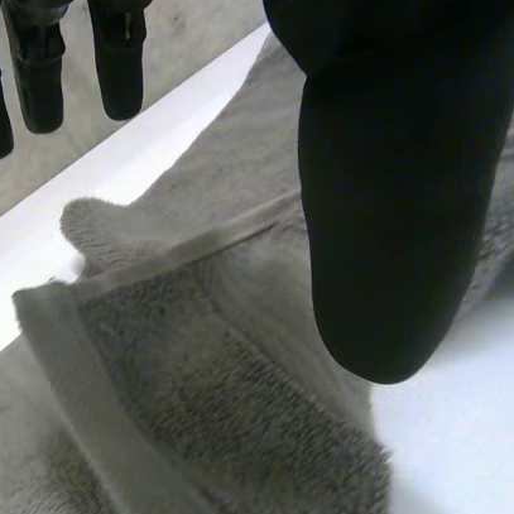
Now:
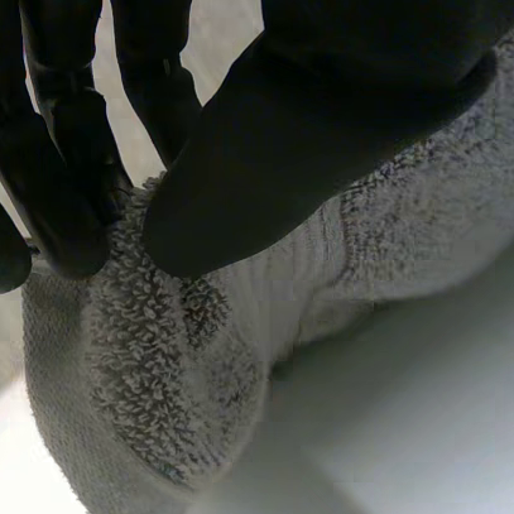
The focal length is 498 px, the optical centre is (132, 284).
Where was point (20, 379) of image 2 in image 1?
out of view
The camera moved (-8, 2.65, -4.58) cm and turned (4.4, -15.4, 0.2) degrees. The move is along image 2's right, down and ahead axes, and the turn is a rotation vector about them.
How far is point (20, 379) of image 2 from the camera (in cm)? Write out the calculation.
Match in image 1: out of view, so can't triangulate
Depth by eye: about 71.1 cm
